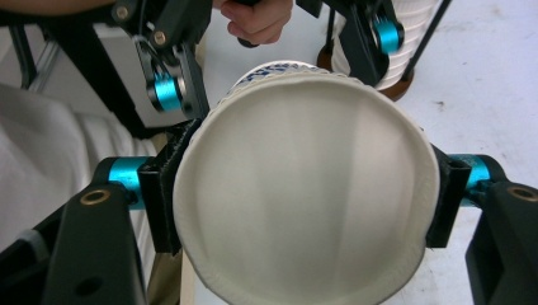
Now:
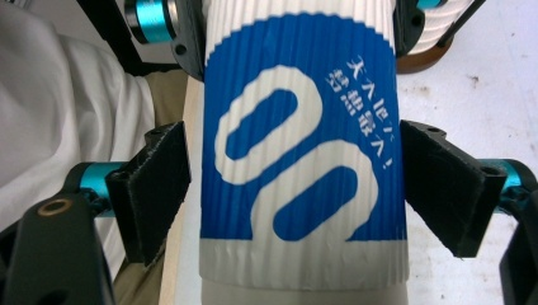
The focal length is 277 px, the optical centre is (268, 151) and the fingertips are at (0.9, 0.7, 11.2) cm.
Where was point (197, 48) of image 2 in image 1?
[200, 105]
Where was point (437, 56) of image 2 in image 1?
[403, 89]
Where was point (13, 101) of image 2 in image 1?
[38, 173]
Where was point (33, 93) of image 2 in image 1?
[54, 165]
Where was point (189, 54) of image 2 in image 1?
[194, 110]
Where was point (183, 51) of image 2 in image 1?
[189, 110]
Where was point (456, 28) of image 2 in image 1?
[413, 64]
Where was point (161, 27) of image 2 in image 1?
[174, 98]
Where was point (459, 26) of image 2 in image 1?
[415, 62]
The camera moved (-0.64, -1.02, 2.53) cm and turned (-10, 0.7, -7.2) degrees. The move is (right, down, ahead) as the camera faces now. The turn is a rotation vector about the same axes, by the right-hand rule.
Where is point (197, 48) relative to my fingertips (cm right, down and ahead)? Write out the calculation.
Same point in image 1: (200, 105)
Lens distortion: small
With the camera's turn undone = (200, 105) rotated by (10, -0.7, 7.2) degrees = (203, 44)
Disparity in x = 203 - 197 = 6 px, too small to triangulate
Depth ≈ 9.6 cm
Right of the camera = (x - centre x) * depth / focal length = (197 - 268) * 9.6 / 277 = -2.5 cm
Down from the camera = (y - centre y) * depth / focal length = (48 - 151) * 9.6 / 277 = -3.6 cm
From the fingertips = (right, down, depth) - fingertips = (-2.5, -3.6, 9.6) - (0.9, 0.7, 11.2) = (-3.4, -4.3, -1.6) cm
Between the fingers? no
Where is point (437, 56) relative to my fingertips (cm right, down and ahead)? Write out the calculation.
Same point in image 1: (403, 89)
Lens distortion: small
With the camera's turn undone = (403, 89) rotated by (10, -0.7, 7.2) degrees = (416, 55)
Disparity in x = 416 - 437 = -21 px
Pixels from centre = 416 - 268 = 148 px
Depth = (focal length * move right - pixels from centre * move ahead) / disparity = (277 * (-0.64) - 148 * 2.53) / (-21) = (-177.28 - 374.44) / (-21) = -551.72 / (-21) = 26.3 cm
Right of the camera ≈ 16.2 cm
Down from the camera ≈ -9.1 cm
From the fingertips = (right, down, depth) - fingertips = (16.2, -9.1, 26.3) - (0.9, 0.7, 11.2) = (15.3, -9.8, 15.1) cm
Between the fingers? no
